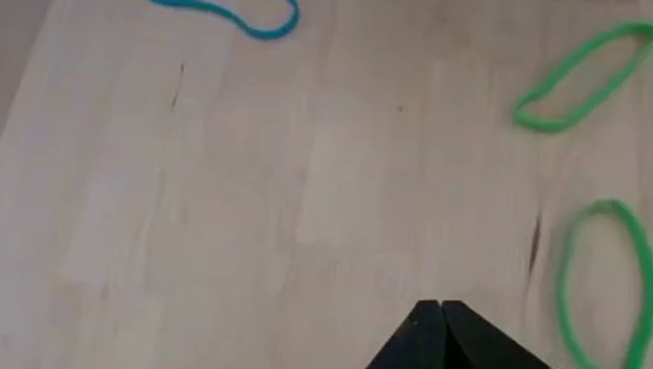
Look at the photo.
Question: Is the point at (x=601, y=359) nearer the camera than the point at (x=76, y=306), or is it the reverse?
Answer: the point at (x=601, y=359)

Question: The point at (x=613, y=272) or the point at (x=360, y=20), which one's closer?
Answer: Looks like the point at (x=613, y=272).

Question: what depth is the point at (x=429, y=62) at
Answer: 25cm, roughly.

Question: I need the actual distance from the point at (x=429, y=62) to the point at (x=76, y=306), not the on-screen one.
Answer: Just about 18cm.

